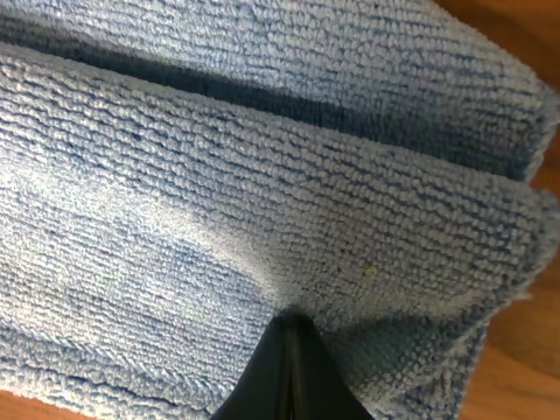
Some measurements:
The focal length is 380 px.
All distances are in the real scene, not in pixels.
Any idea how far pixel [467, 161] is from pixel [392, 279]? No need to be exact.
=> They're about 3 centimeters apart.
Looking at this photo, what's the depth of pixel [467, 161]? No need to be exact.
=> It's 8 centimeters away.
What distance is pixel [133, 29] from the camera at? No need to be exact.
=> I'd estimate 8 centimeters.
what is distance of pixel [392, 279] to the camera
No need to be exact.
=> It's 8 centimeters away.
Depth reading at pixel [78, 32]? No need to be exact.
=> 8 centimeters or so.
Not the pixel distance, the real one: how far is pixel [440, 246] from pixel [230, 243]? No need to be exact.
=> It comes to 4 centimeters.
